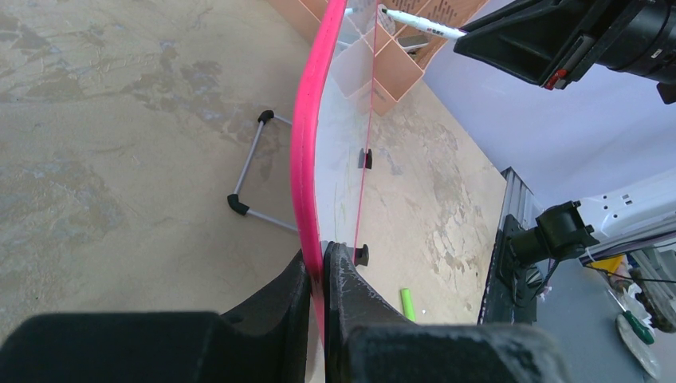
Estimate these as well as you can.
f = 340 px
Query: the depth at the spot at [457, 238]?
Options: 130.2 centimeters | 59.7 centimeters
Result: 59.7 centimeters
Query: Please report the distance between the lens and the spot at [233, 230].
Options: 34.0 centimeters | 62.7 centimeters
Result: 34.0 centimeters
Query: Can you tell how far the spot at [462, 201] is from the camera?
Options: 31.3 centimeters | 299.9 centimeters | 66.5 centimeters | 141.2 centimeters
Result: 66.5 centimeters
Query: How far is the spot at [471, 54] to the spot at [408, 206]?
Options: 27.9 centimeters | 14.6 centimeters | 53.3 centimeters
Result: 27.9 centimeters
